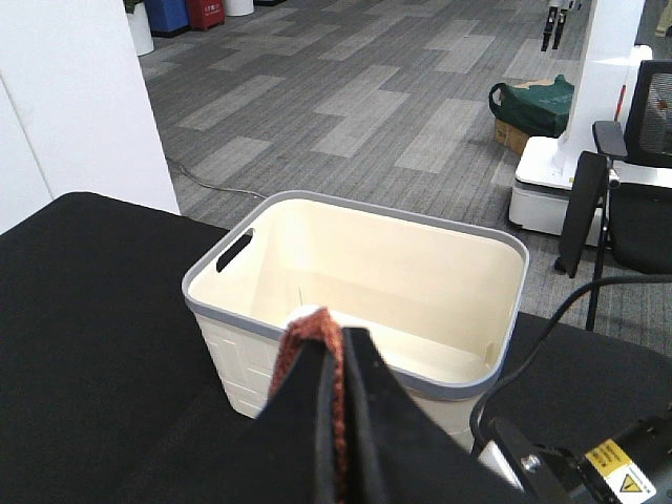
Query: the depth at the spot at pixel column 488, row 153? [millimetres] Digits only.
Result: 2624
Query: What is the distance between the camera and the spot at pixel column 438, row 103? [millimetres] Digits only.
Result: 3156
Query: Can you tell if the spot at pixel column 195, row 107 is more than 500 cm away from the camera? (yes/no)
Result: No
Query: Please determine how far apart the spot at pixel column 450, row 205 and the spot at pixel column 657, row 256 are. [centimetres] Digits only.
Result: 105.3
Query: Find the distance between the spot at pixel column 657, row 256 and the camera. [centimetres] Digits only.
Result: 128.0
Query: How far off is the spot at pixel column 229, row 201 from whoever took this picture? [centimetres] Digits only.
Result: 242.1
